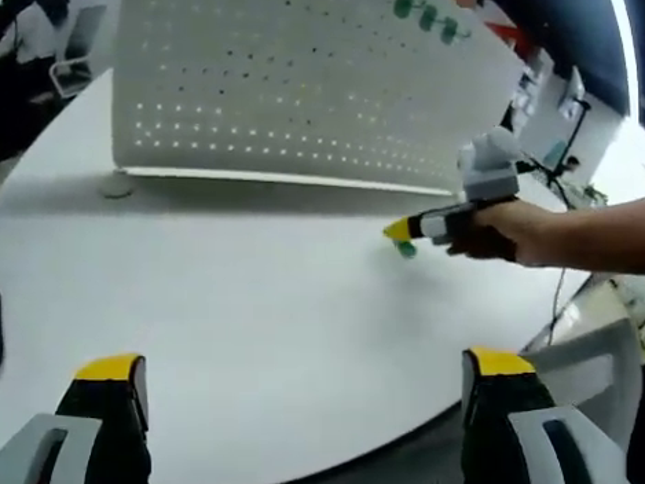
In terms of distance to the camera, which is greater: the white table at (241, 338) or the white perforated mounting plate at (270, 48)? The white perforated mounting plate sits farther back.
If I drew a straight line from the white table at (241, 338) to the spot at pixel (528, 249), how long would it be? roughly 29.9cm
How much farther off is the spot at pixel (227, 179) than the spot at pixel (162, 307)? Estimated 17.3cm.
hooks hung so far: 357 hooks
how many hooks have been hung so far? 357 hooks have been hung so far.
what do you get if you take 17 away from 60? it's 43
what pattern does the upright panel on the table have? rows of small holes
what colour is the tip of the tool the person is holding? the tip of the tool is yellow.
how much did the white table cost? i can't tell the table's price from a photo.
